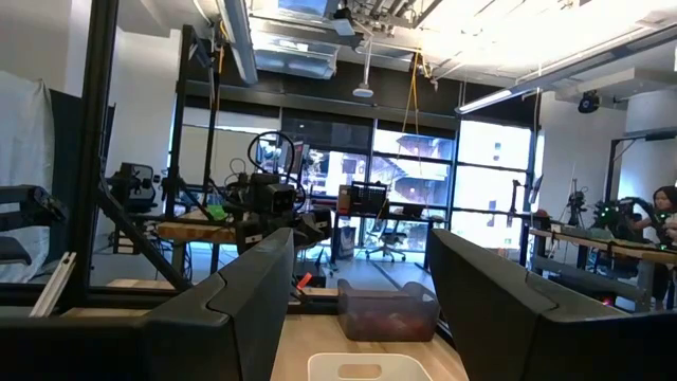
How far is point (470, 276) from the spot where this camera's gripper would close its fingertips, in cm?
3.5

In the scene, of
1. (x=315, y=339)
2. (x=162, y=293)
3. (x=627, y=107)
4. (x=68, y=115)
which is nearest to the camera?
(x=315, y=339)

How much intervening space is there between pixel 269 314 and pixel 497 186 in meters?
4.475

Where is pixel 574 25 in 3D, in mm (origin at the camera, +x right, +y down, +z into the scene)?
(2097, -1446, 2997)

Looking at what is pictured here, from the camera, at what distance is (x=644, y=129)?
11.482 feet

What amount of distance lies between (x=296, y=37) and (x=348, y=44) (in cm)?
51.5

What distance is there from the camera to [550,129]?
381.6cm

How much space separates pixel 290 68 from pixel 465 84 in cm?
215.5

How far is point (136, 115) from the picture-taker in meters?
3.267

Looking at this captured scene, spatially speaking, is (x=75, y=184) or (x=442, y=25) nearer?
(x=75, y=184)

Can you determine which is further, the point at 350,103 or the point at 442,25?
the point at 350,103

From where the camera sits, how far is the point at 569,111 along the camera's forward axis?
3.830 metres

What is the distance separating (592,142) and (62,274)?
4.606m

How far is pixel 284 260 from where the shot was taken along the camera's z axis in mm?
88

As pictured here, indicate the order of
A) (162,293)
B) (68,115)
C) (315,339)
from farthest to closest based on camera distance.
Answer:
(68,115)
(162,293)
(315,339)

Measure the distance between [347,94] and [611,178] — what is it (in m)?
2.997

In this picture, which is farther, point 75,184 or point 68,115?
point 68,115

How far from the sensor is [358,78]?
416.8cm

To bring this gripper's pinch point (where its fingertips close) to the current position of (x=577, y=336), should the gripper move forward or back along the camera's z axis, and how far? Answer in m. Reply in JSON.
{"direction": "back", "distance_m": 0.057}

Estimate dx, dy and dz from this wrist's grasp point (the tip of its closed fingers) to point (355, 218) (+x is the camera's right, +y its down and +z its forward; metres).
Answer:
(0.196, 0.285, 3.618)

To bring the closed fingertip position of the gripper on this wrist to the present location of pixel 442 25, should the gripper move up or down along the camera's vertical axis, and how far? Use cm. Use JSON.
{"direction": "up", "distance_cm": 156.0}

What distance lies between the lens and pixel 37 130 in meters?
2.883

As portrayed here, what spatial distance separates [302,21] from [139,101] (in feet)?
5.685

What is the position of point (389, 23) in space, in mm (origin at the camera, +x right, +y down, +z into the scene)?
(468, -1467, 3022)

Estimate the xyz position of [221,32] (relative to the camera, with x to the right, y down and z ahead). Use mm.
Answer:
(-1123, -1541, 3340)

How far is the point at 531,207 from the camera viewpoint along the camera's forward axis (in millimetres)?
3780

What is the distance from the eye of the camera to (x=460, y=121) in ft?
13.888
